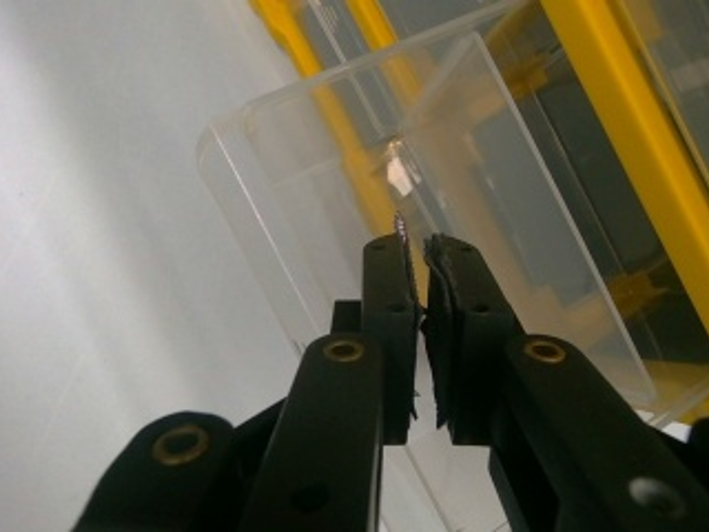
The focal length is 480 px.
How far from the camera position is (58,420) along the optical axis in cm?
27.1

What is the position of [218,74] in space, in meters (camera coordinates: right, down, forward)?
(-0.085, -0.121, 0.307)

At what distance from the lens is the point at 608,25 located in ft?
0.368

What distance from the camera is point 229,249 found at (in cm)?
29.9

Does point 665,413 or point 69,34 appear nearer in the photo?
point 665,413

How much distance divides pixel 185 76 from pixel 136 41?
0.034 metres

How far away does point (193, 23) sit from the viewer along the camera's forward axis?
307mm

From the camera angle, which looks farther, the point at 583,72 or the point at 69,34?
the point at 69,34

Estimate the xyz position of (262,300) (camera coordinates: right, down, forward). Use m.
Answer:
(-0.056, 0.021, 0.300)

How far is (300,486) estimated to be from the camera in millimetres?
51

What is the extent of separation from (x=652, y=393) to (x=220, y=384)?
0.232 m

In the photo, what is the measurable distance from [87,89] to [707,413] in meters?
0.334

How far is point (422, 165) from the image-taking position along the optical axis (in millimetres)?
206

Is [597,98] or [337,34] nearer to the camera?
[597,98]

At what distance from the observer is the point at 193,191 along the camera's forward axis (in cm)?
29.8

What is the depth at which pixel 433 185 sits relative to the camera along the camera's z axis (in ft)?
0.672

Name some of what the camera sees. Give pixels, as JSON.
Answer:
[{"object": "clear drawer", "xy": [353, 167]}]

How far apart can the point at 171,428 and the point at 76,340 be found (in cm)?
25.2
